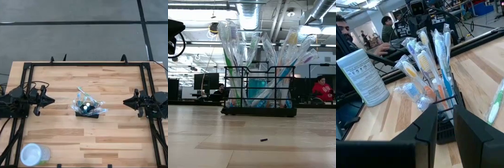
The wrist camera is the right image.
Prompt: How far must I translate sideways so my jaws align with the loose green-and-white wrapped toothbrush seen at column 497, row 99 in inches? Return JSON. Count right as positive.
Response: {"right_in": 5.7}

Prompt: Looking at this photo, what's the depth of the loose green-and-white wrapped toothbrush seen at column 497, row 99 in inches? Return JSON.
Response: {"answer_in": 14.0}

